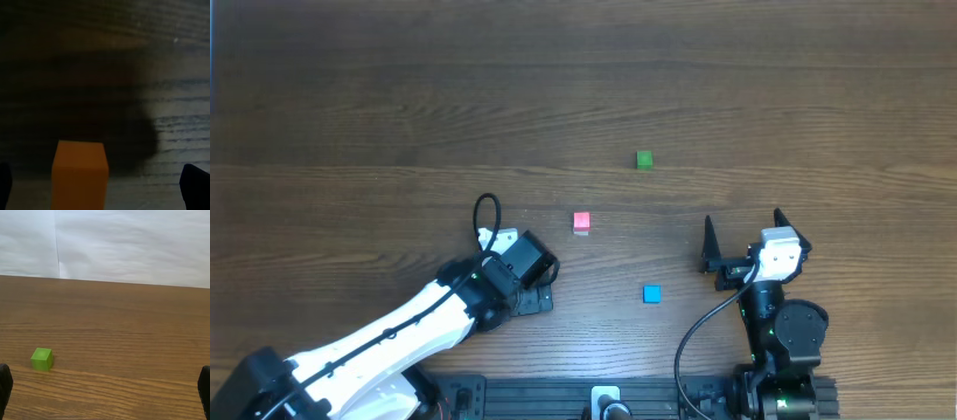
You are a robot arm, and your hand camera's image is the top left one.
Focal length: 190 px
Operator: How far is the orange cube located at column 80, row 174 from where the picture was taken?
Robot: Approximately 0.085 meters
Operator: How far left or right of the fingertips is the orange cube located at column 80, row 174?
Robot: Left: 0.006 meters
